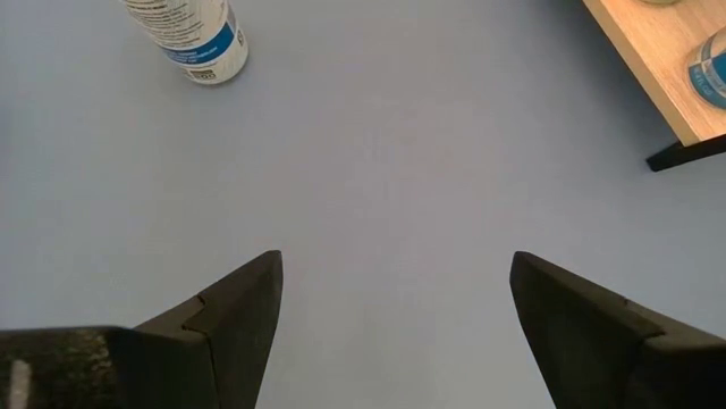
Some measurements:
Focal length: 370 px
Question: Suppose the photo fades out column by column, beginning on the right. Is the white canned beverage located at <190, 26> gone before the middle of the picture?
Answer: No.

Question: If the white canned beverage located at <190, 26> were packed so it is in the same image column as the can located at <707, 64>, would that mean pushing it right?
Answer: Yes.

Question: Suppose the planner mirrors the frame horizontally. Which side, right or left, holds the can located at <707, 64>?
Answer: Left.

